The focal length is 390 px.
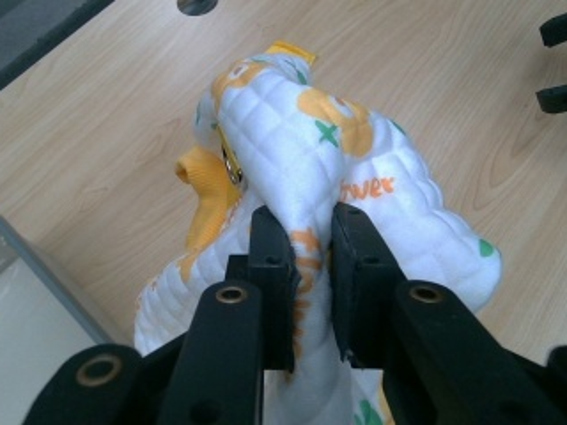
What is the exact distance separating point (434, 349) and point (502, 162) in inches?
13.79

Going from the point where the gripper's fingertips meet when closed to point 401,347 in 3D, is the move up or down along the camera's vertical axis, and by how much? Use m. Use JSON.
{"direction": "down", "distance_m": 0.018}

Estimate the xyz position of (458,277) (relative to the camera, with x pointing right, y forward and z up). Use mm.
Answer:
(52, 117, -19)

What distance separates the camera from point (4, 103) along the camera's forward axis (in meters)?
0.395

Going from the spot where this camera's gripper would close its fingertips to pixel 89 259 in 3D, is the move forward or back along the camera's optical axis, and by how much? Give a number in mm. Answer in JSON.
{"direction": "forward", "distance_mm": 212}

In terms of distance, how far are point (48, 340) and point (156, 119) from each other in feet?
0.729

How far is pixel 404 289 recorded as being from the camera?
2.88 inches

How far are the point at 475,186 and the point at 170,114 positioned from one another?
0.968 ft

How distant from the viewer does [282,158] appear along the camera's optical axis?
0.321ft

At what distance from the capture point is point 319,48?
412 millimetres

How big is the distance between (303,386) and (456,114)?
1.159ft

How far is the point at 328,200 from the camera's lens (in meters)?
0.100

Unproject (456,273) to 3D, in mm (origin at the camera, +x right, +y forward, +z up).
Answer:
(52, 117, -18)

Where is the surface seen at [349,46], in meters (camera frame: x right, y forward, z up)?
(0.070, 0.411, 0.176)

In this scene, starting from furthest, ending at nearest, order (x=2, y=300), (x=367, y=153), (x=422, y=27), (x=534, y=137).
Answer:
1. (x=422, y=27)
2. (x=534, y=137)
3. (x=2, y=300)
4. (x=367, y=153)

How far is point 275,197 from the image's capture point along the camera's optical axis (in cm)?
9.6

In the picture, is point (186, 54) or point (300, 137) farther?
point (186, 54)

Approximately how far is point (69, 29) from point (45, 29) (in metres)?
0.076

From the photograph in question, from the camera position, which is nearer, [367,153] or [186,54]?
[367,153]

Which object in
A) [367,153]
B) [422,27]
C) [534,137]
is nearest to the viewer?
[367,153]

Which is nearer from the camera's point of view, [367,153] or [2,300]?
[367,153]

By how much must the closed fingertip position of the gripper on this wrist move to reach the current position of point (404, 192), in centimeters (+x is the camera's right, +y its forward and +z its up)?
(3.6, 1.6, 1.4)

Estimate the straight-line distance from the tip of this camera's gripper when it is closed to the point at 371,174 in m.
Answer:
0.037

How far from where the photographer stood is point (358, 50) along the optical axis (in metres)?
0.410

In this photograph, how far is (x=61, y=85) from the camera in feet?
1.319

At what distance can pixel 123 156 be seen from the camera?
365mm

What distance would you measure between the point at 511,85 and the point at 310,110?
36.8 cm
